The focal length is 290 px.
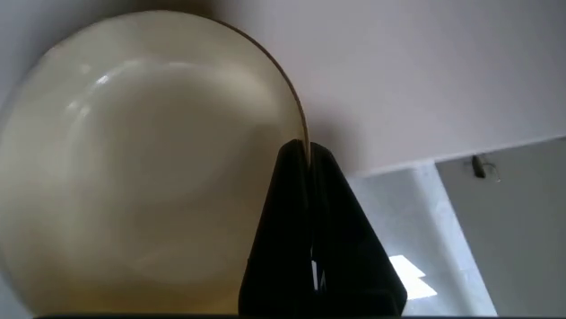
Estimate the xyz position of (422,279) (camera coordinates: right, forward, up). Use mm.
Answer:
(271, 567, -231)

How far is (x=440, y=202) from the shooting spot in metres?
0.57

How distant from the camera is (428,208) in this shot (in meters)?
0.57

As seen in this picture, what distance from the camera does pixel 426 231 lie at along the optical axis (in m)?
0.57

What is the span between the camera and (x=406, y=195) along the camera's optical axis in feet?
1.88

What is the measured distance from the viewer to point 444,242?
1.848ft

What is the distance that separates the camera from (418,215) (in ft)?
1.87

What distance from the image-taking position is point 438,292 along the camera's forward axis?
56.3 centimetres

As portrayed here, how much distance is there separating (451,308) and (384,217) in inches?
8.36

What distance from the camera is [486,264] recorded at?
417mm

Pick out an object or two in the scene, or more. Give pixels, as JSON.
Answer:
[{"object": "small bowl", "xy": [151, 160]}]

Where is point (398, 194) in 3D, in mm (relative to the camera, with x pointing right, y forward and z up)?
(226, 575, -68)
